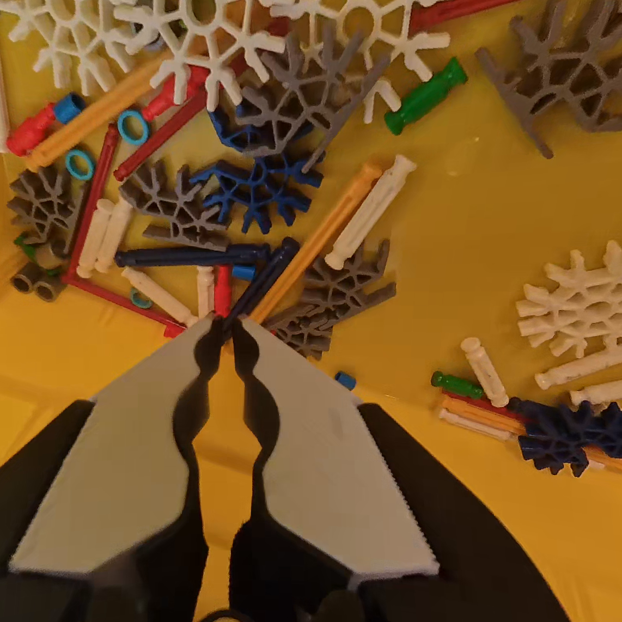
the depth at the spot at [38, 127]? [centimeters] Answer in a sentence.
Seen from the camera, the spot at [38, 127] lies at a depth of 12.4 centimeters.
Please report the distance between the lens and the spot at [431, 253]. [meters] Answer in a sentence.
The spot at [431, 253] appears at a camera distance of 0.143 meters.
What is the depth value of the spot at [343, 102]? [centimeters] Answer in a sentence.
The depth of the spot at [343, 102] is 11.2 centimeters.
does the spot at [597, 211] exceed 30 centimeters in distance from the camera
No
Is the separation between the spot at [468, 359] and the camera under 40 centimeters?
Yes
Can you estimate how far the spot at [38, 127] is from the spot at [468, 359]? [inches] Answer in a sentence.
Measured in 3D, the distance from the spot at [468, 359] to the spot at [38, 127] is 6.2 inches.
